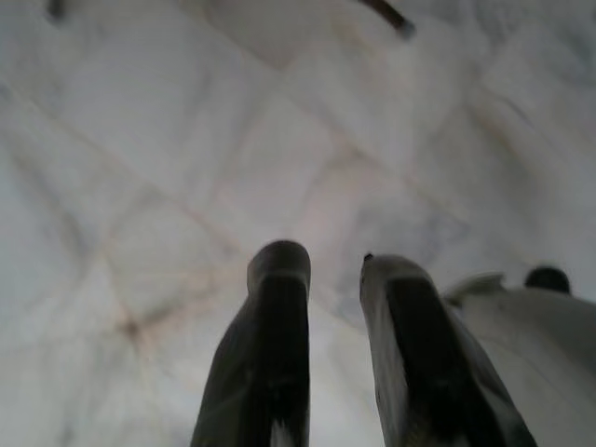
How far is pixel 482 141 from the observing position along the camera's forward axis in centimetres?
62.4

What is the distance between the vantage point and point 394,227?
62.9cm

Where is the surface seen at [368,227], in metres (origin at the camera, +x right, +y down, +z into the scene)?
(0.112, 0.009, 0.633)

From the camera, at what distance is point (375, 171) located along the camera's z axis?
25.05 inches

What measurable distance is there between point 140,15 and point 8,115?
1.179ft

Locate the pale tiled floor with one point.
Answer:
[141,139]

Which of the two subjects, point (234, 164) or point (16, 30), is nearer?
point (234, 164)

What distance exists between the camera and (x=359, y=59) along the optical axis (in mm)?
648

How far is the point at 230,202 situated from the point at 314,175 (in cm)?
15.3

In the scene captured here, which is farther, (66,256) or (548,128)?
(66,256)

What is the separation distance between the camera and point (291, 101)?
657 millimetres

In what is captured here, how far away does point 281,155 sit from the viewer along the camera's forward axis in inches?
25.72

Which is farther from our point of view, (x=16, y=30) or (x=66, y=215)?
(x=16, y=30)

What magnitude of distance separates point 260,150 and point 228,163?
2.39 inches

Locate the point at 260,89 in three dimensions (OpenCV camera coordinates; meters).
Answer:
(-0.073, -0.235, 0.670)

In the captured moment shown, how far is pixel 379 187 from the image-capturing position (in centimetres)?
63.5

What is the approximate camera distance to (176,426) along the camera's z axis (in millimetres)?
657

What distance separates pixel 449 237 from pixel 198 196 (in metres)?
0.43
